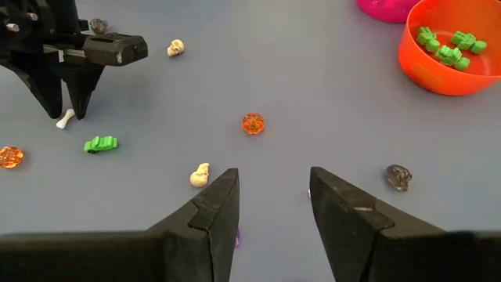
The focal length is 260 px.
The gripper lines up with the cream skull @ (200, 175) by moving to the left.
Toward the orange bowl @ (449, 78), the cream skull @ (200, 175) must move in the image in this vertical direction: up.
The photo shows the cream skull @ (200, 175), relative to the orange bowl @ (449, 78), on the left.
The answer for where the dark skull @ (398, 176) is vertically in the image relative to the orange bowl @ (449, 78) is down.
compared to the orange bowl @ (449, 78), the orange pumpkin is more to the left in this shot.
For horizontal centring in the image, the dark skull @ (398, 176) has to move to the left.
Vertical direction of the cream skull @ (200, 175) from the orange pumpkin in the frame: down
